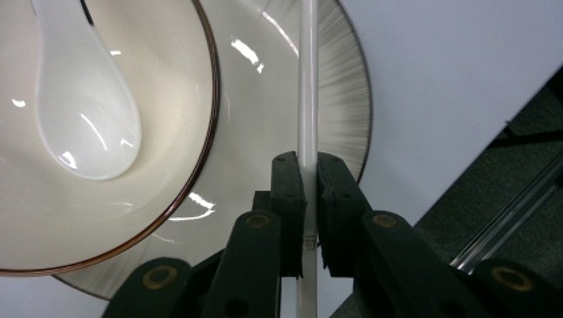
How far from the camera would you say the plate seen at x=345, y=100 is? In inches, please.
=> 5.5 inches.
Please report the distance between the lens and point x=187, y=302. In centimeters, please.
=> The depth is 5.5 centimeters.
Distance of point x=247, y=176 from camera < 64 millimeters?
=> no
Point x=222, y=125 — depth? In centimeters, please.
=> 15.0 centimeters or so.
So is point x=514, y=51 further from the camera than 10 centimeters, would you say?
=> yes
